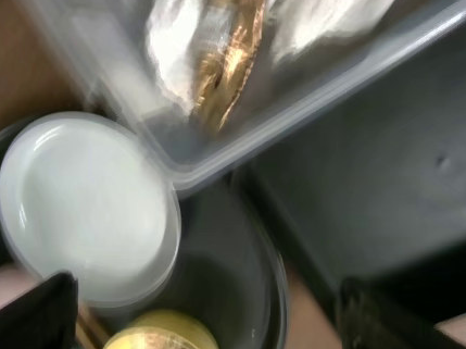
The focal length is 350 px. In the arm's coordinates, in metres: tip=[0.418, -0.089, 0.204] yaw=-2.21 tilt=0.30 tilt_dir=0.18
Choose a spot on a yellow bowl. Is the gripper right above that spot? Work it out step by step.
Yellow bowl: at (165, 335)
Where the gripper would land: (261, 150)
Gap right in the picture ≈ -0.075 m
Gap up in the picture ≈ -0.163 m
Picture right, in the arm's axes = (cos(yaw), sin(yaw)) = (cos(-2.21), sin(-2.21)) = (-0.597, -0.803)
Picture up, in the arm's axes = (-sin(yaw), cos(yaw)) = (0.803, -0.597)
Move = gap right * picture right + gap up * picture up = -0.075 * (-0.597, -0.803) + (-0.163) * (0.803, -0.597) = (-0.086, 0.158) m
New position = tip + move = (0.418, -0.089) + (-0.086, 0.158) = (0.332, 0.069) m
Distance to move = sqrt((-0.086)^2 + 0.158^2) = 0.180 m
Lined up (within 0.02 m)? 0.180 >= 0.02, so no
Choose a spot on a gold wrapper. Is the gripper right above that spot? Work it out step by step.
Gold wrapper: at (225, 65)
Where the gripper would land: (261, 150)
Gap right in the picture ≈ -0.027 m
Gap up in the picture ≈ 0.066 m
Picture right, in the arm's axes = (cos(yaw), sin(yaw)) = (cos(-2.21), sin(-2.21)) = (-0.597, -0.803)
Picture up, in the arm's axes = (-sin(yaw), cos(yaw)) = (0.803, -0.597)
Move = gap right * picture right + gap up * picture up = -0.027 * (-0.597, -0.803) + 0.066 * (0.803, -0.597) = (0.069, -0.018) m
New position = tip + move = (0.418, -0.089) + (0.069, -0.018) = (0.487, -0.107) m
Distance to move = sqrt(0.069^2 + (-0.018)^2) = 0.071 m
Lined up (within 0.02 m)? 0.071 >= 0.02, so no
